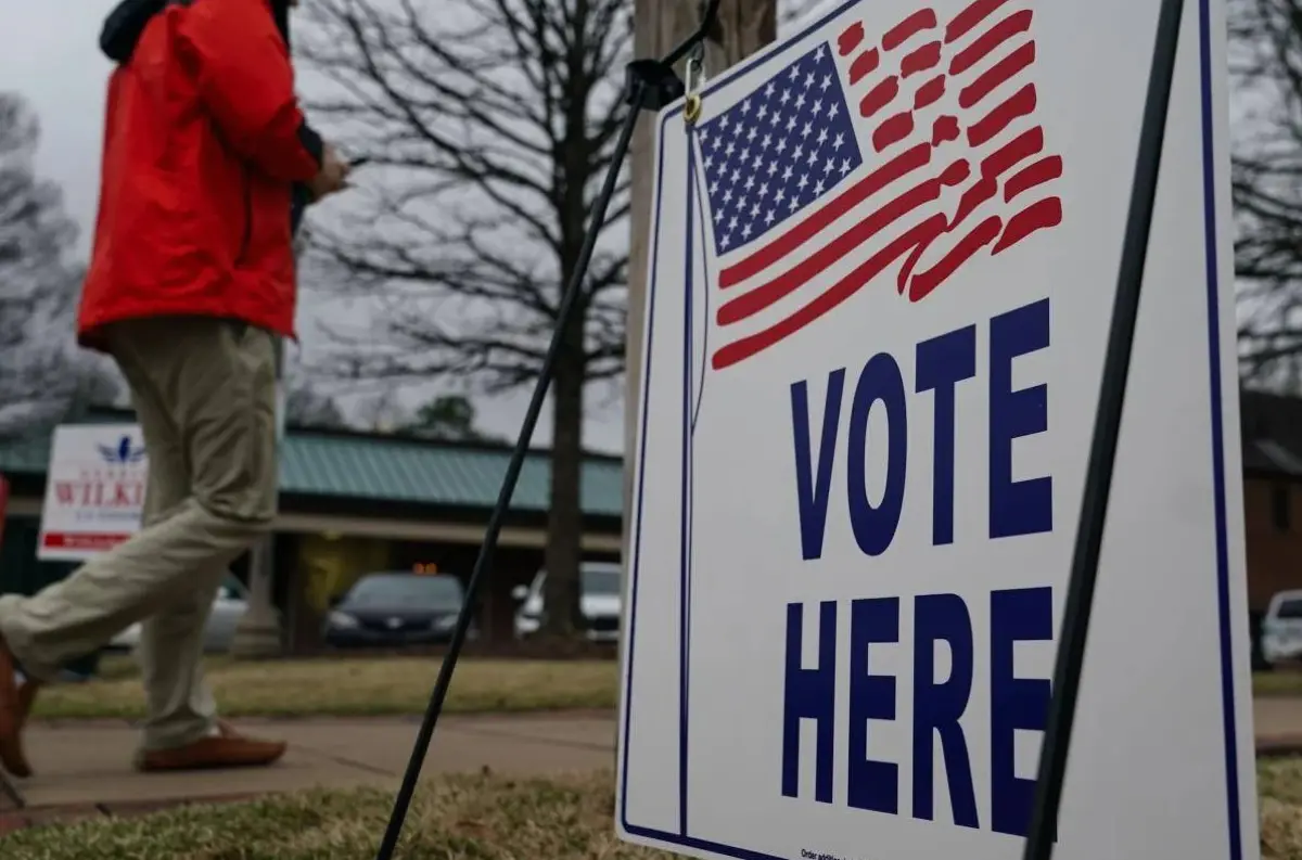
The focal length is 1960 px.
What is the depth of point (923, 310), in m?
2.48
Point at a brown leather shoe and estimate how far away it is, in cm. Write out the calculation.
Pixel: (214, 754)
Edge pixels: (137, 760), (284, 746)
Size in pixels = sqrt((284 - 137)^2 + (760 - 746)^2) = 148 px
Physical size ≈ 29.0 cm
Depth = focal length * physical size / size in pixels = 1960 * 29.0 / 148 = 384.1 cm
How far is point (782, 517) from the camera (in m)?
2.57
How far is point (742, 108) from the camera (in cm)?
270.7
